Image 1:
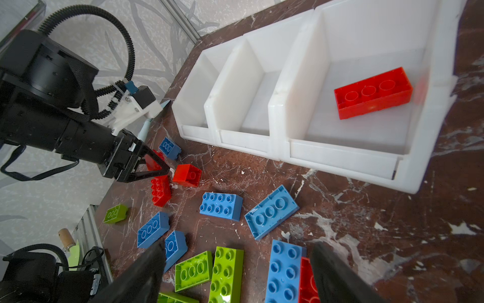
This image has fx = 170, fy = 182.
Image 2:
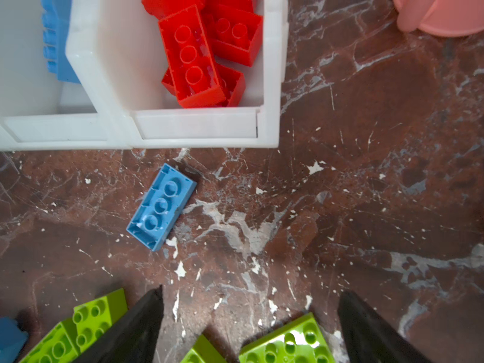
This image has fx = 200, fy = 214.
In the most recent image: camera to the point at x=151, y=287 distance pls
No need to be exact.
7 inches
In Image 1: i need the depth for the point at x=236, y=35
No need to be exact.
20 inches
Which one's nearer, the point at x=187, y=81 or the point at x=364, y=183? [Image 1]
the point at x=364, y=183
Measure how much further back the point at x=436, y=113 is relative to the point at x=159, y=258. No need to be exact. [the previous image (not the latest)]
1 inch
